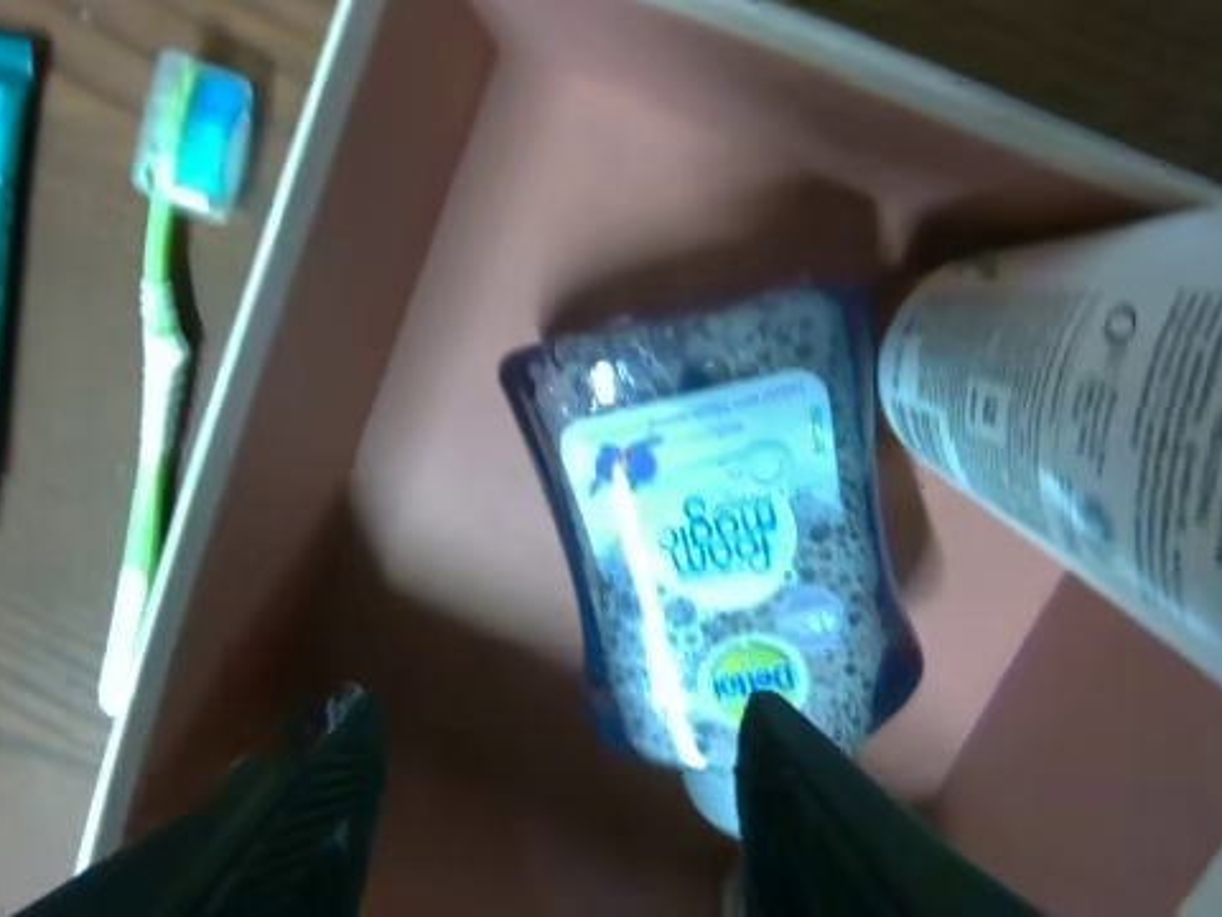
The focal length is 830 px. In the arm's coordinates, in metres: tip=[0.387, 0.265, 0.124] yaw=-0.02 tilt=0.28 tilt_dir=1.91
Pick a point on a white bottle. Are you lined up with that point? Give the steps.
White bottle: at (1167, 436)
Spot straight below the gripper: (590, 547)
Gap right in the picture ≈ 0.065 m
Gap up in the picture ≈ 0.038 m
Picture right, in the arm's axes = (cos(yaw), sin(yaw)) = (cos(-0.02), sin(-0.02)) = (1.000, -0.020)
Picture up, in the arm's axes = (-sin(yaw), cos(yaw)) = (0.020, 1.000)
Move = gap right · picture right + gap up · picture up = 0.065 · (1.000, -0.020) + 0.038 · (0.020, 1.000) = (0.066, 0.037) m
Goal = tip + move = (0.387, 0.265) + (0.066, 0.037) = (0.453, 0.302) m
Length of the move = √(0.066² + 0.037²) = 0.076 m
Lined up (within 0.02 m)? 0.076 ≥ 0.02, so no
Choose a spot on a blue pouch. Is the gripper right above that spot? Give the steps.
Blue pouch: at (721, 551)
Spot straight below the gripper: (590, 547)
Gap right in the picture ≈ 0.028 m
Gap up in the picture ≈ 0.002 m
Picture right, in the arm's axes = (cos(yaw), sin(yaw)) = (cos(-0.02), sin(-0.02)) = (1.000, -0.020)
Picture up, in the arm's axes = (-sin(yaw), cos(yaw)) = (0.020, 1.000)
Move = gap right · picture right + gap up · picture up = 0.028 · (1.000, -0.020) + 0.002 · (0.020, 1.000) = (0.028, 0.001) m
Goal = tip + move = (0.387, 0.265) + (0.028, 0.001) = (0.415, 0.266) m
Length of the move = √(0.028² + 0.001²) = 0.028 m
Lined up (within 0.02 m)? 0.028 ≥ 0.02, so no
